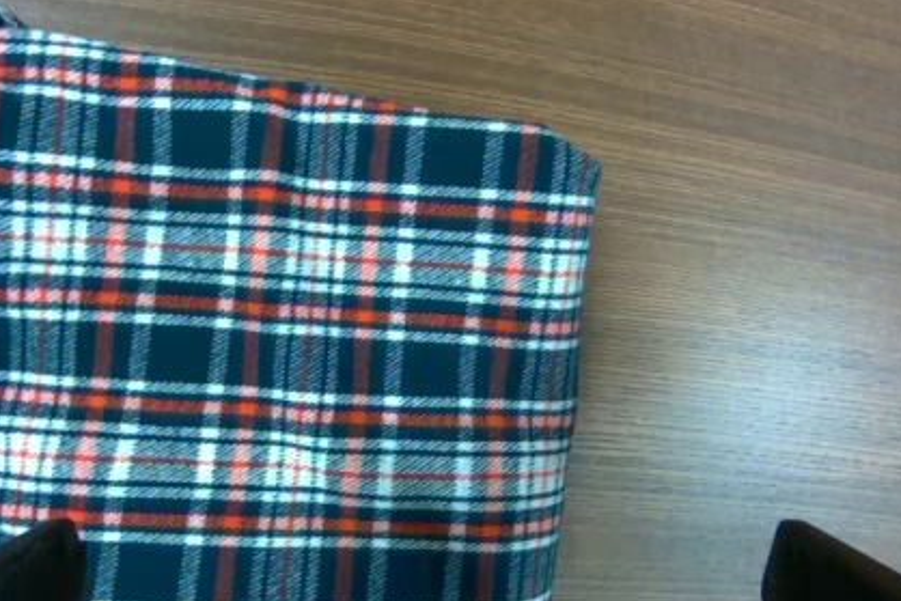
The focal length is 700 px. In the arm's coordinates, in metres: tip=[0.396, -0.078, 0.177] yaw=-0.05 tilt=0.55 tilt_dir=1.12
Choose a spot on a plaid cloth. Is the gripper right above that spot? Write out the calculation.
Plaid cloth: at (160, 294)
Where the gripper would land: (328, 425)
Gap right in the image ≈ -0.055 m
Gap up in the image ≈ 0.043 m
Image right, in the arm's axes = (cos(yaw), sin(yaw)) = (cos(-0.05), sin(-0.05)) = (0.999, -0.050)
Image up, in the arm's axes = (-sin(yaw), cos(yaw)) = (0.050, 0.999)
Move = gap right · image right + gap up · image up = -0.055 · (0.999, -0.050) + 0.043 · (0.050, 0.999) = (-0.053, 0.046) m
Goal = tip + move = (0.396, -0.078) + (-0.053, 0.046) = (0.343, -0.032) m
Length of the move = √((-0.053)² + 0.046²) = 0.070 m
Lined up (within 0.02 m)? 0.070 ≥ 0.02, so no
